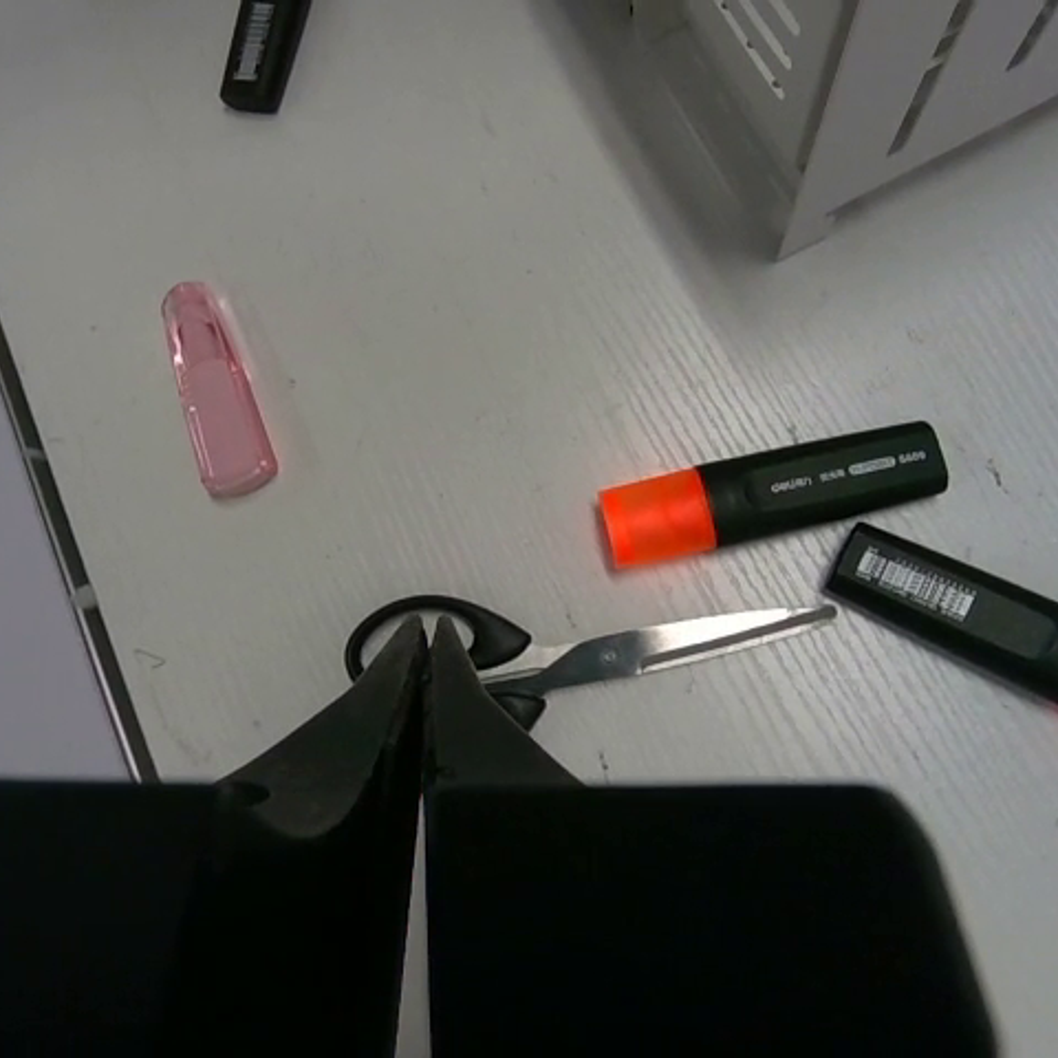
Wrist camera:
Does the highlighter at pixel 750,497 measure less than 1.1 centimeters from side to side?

No.

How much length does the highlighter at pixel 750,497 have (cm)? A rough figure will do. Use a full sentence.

The span of the highlighter at pixel 750,497 along its longest direction is 10 centimeters.

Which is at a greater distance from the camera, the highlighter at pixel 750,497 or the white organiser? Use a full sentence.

Depth comparison of the highlighter at pixel 750,497 and the white organiser: the farther is the highlighter.

